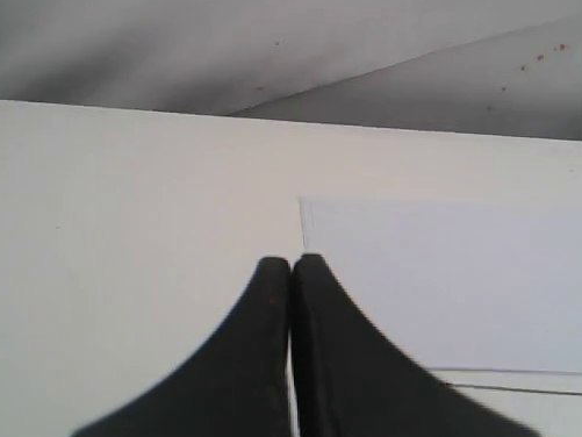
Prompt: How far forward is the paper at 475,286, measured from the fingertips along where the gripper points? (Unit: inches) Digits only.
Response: 11.5

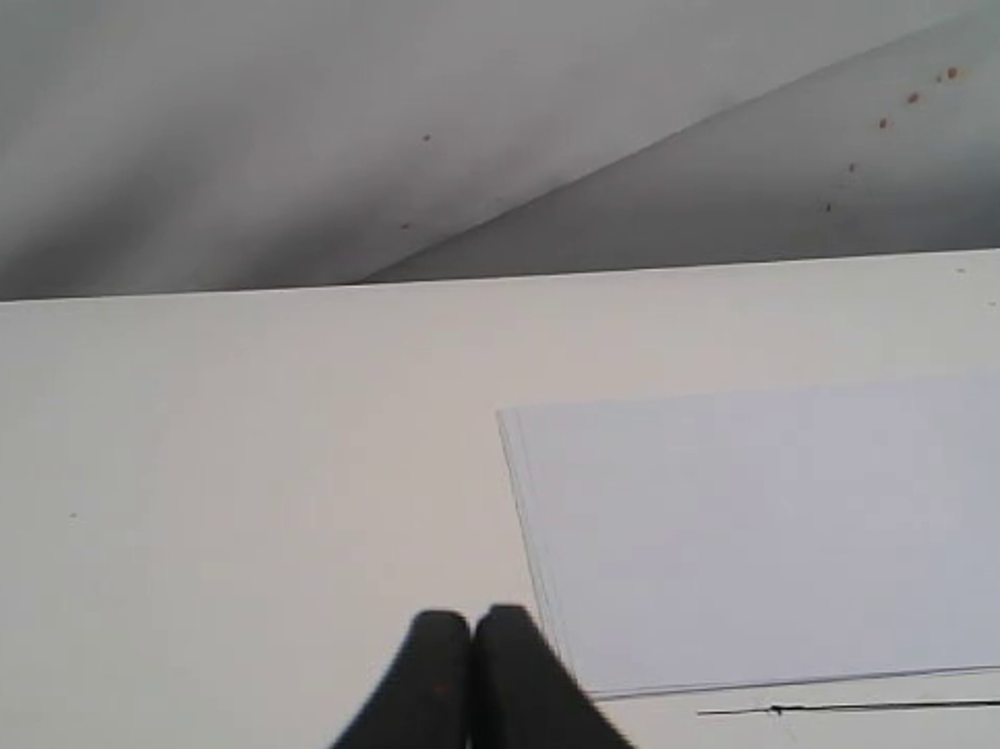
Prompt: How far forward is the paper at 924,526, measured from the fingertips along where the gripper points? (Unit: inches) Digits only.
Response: 12.0

